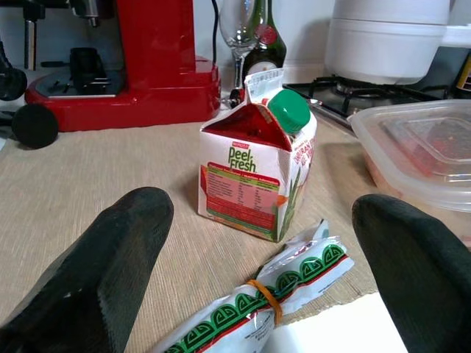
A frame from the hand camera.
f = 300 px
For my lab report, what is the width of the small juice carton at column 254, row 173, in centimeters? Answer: 8.0 centimeters
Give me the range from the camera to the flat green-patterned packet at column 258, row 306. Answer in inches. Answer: 5.6 inches
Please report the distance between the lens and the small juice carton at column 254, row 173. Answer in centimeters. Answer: 19.9 centimeters
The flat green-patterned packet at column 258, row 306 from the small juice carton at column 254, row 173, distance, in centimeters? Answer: 8.5 centimeters
